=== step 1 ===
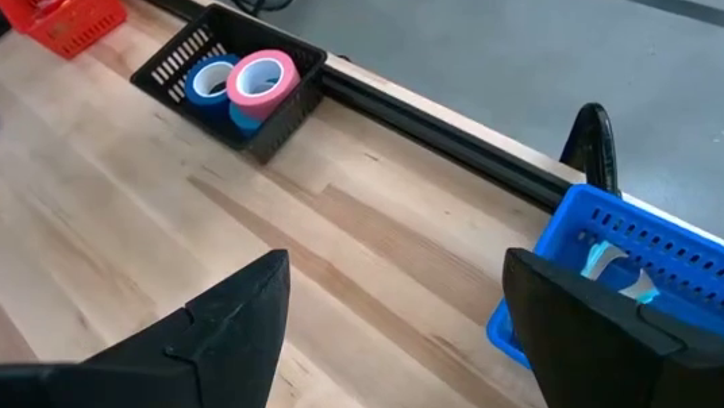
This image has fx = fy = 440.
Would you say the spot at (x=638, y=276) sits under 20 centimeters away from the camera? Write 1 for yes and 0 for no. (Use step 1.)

0

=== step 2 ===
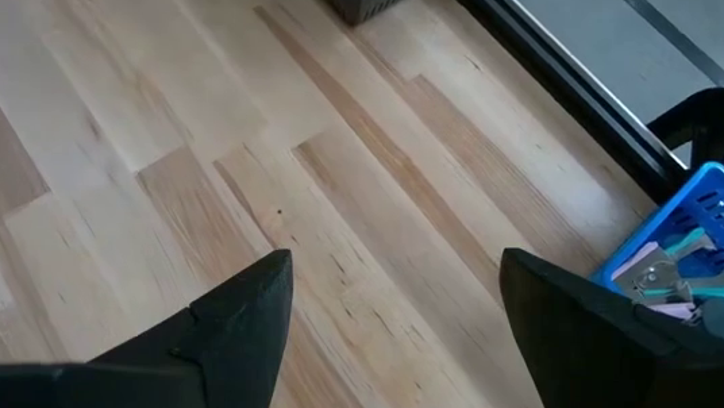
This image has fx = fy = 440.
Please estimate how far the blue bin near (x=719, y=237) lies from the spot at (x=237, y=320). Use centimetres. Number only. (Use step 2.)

32.1

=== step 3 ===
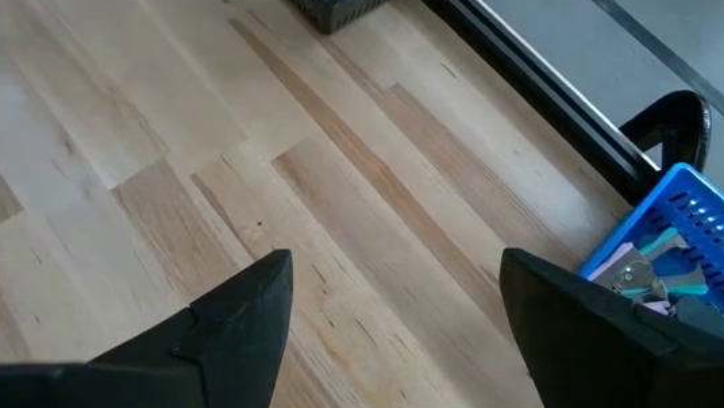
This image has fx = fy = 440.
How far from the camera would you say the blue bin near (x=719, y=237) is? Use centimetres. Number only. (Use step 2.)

27.6

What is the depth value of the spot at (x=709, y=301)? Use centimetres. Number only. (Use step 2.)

24.4

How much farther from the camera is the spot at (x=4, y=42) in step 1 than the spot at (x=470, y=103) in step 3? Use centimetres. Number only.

22.5

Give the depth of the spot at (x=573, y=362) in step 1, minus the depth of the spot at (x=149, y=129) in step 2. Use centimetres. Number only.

-20.7

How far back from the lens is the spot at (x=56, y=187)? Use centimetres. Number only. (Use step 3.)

26.8

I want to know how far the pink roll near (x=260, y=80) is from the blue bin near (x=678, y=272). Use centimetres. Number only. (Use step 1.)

34.4

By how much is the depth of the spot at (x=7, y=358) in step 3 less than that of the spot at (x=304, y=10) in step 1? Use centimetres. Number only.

154.5

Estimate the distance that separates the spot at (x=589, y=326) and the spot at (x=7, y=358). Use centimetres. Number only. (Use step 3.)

28.9

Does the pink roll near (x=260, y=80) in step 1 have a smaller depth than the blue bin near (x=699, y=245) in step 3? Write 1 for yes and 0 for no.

0

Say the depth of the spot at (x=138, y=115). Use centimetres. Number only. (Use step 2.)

28.8

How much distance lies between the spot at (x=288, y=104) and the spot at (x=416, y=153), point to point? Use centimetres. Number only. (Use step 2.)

9.5

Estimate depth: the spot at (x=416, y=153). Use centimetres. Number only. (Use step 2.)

30.1

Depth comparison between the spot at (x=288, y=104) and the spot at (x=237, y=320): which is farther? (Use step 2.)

spot at (x=288, y=104)

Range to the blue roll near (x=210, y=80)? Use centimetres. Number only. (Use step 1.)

42.6

